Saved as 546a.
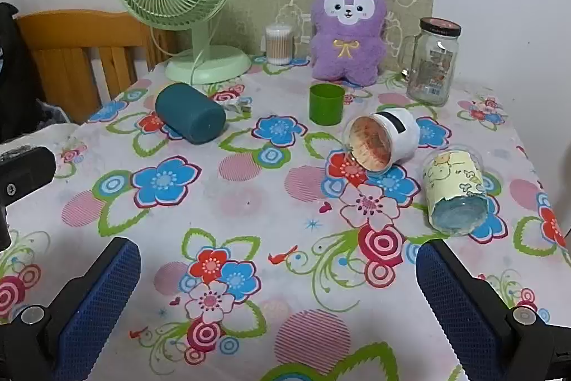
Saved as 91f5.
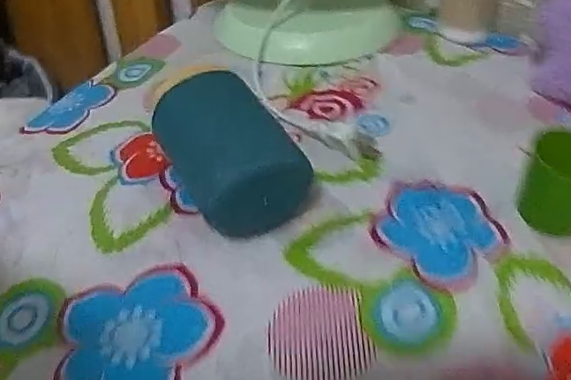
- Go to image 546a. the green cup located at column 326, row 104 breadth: 5.0 centimetres.
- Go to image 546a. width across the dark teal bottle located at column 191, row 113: 6.7 centimetres.
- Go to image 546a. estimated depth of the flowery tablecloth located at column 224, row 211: 36.1 centimetres.
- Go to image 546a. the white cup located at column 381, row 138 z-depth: 39.6 centimetres.
